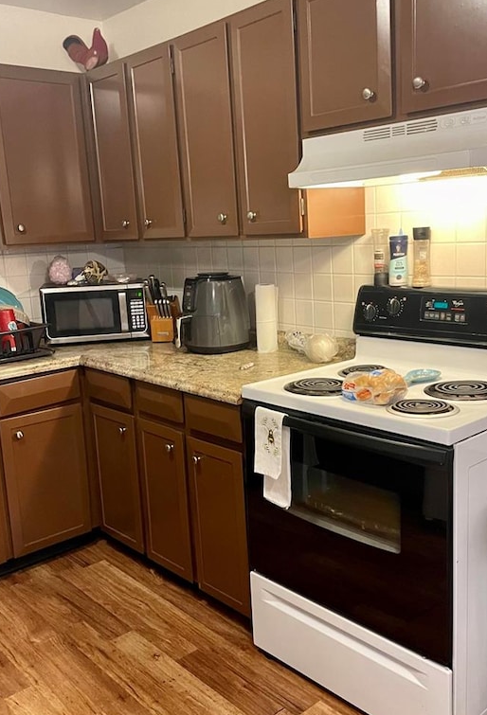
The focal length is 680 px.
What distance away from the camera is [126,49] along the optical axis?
343 cm

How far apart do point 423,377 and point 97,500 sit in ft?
5.57

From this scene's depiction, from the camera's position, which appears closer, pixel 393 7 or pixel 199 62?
pixel 393 7

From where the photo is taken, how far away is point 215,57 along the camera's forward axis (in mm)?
2563

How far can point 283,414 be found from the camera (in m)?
2.03

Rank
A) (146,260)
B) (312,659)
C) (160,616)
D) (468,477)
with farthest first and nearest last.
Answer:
1. (146,260)
2. (160,616)
3. (312,659)
4. (468,477)

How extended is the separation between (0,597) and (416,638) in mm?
1753

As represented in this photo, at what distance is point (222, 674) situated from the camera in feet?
7.30

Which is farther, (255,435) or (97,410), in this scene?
(97,410)

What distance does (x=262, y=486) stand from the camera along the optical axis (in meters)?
2.15

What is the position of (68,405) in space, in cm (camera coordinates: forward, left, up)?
(298, 77, -21)

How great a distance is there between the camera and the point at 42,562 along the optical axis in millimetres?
3029

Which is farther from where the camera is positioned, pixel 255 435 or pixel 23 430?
pixel 23 430

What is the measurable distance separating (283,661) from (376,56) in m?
1.93

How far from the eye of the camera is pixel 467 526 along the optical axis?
172 centimetres

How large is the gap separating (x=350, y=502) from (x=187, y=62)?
6.02ft

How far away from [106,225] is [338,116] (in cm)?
151

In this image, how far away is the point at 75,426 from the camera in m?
3.01

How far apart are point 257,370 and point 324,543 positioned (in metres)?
0.71

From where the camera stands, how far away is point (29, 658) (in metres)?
2.36

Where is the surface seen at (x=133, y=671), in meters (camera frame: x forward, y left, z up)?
(2.26, 0.37, -1.05)

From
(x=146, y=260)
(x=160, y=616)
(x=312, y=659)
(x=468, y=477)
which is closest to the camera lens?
(x=468, y=477)

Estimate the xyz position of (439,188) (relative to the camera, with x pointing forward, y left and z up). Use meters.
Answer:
(2.26, -0.65, 0.56)
